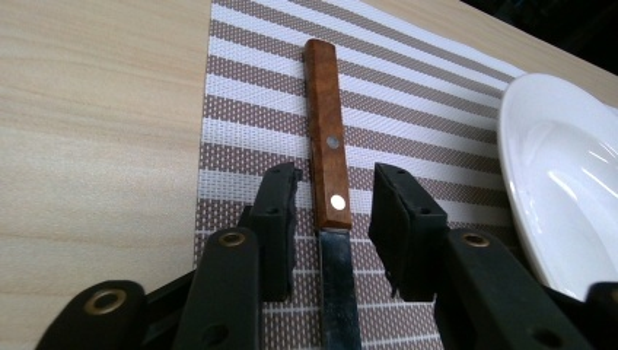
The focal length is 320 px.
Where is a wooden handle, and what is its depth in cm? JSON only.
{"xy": [331, 185], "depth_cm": 12.1}
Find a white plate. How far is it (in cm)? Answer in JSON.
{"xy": [557, 124], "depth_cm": 19.9}
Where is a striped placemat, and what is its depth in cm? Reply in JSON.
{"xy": [423, 86], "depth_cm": 20.1}
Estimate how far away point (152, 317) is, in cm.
6.1
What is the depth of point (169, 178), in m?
0.108
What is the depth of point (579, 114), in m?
0.208
